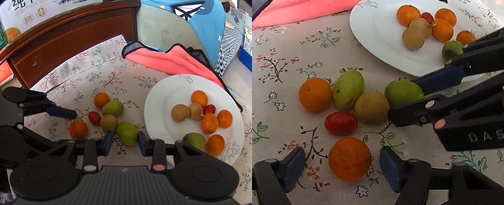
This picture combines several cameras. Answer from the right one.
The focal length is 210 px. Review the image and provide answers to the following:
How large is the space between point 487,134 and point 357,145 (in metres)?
0.09

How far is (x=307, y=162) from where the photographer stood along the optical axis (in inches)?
6.19

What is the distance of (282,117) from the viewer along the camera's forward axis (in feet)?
0.58

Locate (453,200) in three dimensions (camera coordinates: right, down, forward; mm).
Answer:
(28, 34, 67)

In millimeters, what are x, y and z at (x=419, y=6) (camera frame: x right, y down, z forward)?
(73, -155, 319)

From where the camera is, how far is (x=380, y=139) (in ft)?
0.58

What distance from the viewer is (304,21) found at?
27.9 centimetres

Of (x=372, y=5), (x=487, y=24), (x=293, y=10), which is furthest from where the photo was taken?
(x=487, y=24)

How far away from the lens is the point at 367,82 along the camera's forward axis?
21.6 centimetres

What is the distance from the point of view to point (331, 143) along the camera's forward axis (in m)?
0.17

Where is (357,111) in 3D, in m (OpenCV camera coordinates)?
(-0.018, 0.008, 0.180)

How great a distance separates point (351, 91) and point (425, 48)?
126mm

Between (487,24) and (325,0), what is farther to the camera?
(487,24)

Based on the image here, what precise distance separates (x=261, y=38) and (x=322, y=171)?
202 millimetres

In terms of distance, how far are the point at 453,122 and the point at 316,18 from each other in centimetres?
25.7

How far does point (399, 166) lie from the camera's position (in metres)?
0.11

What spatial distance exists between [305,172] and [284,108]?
0.212 ft

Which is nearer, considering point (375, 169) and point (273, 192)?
point (273, 192)

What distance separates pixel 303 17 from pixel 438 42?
0.19 meters

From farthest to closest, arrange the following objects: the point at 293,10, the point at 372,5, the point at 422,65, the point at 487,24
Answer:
the point at 487,24 > the point at 372,5 > the point at 293,10 > the point at 422,65

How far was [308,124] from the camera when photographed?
0.18 metres

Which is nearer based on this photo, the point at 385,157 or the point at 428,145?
the point at 385,157

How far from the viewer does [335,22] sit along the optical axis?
11.11 inches
